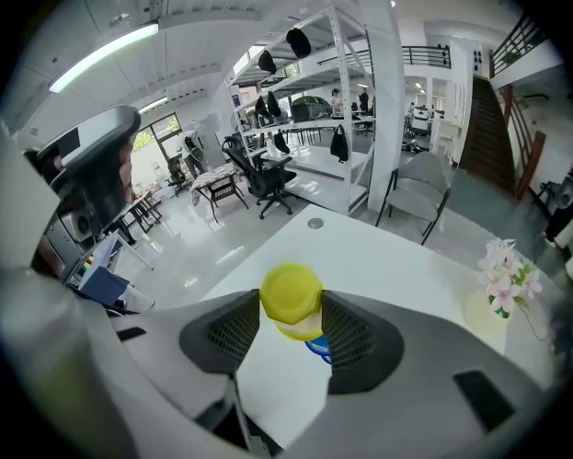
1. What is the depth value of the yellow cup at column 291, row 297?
~0.11m
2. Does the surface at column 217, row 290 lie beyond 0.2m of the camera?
yes
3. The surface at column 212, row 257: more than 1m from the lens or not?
yes
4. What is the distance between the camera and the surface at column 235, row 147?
~1.20m
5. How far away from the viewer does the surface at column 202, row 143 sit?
~3.94m
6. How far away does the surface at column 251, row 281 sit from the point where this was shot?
~0.37m
